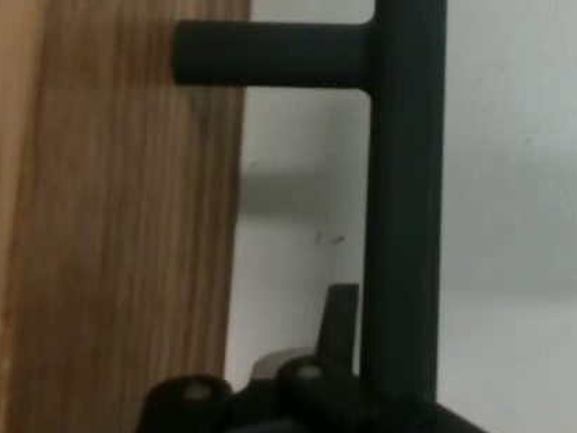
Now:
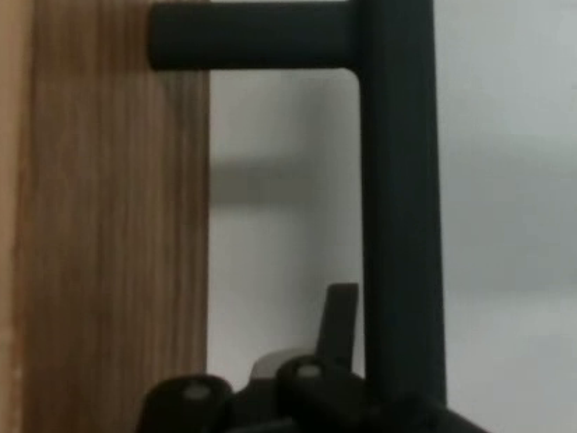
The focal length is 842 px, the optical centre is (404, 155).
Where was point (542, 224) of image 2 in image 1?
out of view
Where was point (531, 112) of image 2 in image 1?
out of view
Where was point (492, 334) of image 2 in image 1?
out of view
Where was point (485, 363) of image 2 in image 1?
out of view
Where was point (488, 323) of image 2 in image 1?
out of view
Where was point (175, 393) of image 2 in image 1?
on the gripper
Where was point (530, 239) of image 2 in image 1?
out of view
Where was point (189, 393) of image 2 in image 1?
on the gripper
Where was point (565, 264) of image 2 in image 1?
out of view
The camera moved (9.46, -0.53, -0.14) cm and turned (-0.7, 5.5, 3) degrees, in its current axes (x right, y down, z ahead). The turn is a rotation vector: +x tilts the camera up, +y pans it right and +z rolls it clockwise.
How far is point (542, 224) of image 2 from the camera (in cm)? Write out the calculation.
Match in image 1: out of view, so can't triangulate
Depth: about 23.7 cm
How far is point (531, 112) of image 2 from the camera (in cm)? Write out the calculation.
Match in image 1: out of view, so can't triangulate
Depth: about 24.1 cm
